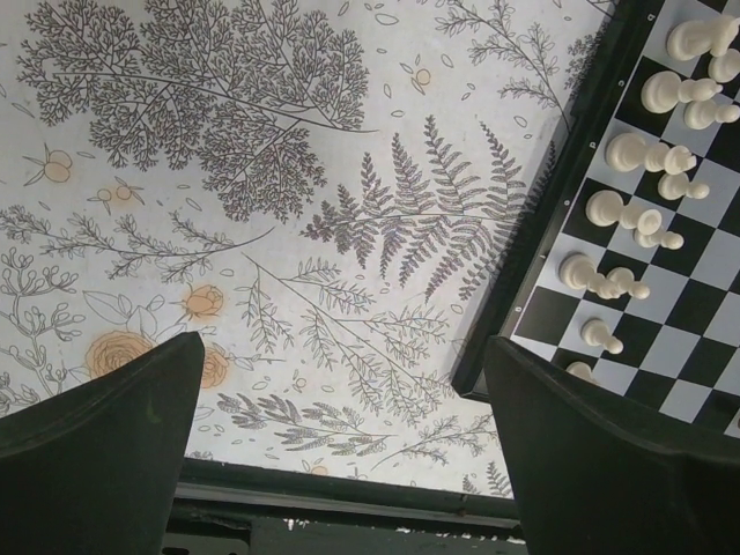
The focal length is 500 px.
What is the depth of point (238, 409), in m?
0.289
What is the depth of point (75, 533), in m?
0.079
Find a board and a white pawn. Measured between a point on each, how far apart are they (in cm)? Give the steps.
Board: pixel (705, 334), depth ≈ 31.1 cm
White pawn: pixel (597, 335), depth ≈ 28.5 cm
Difference in the image plane ≈ 8.2 cm
Depth difference = 31.1 - 28.5 = 2.6 cm
Straight-line distance = √(difference in the image plane² + depth difference²) = √(8.2² + 2.6²) = 8.6 cm
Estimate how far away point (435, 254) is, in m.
0.279
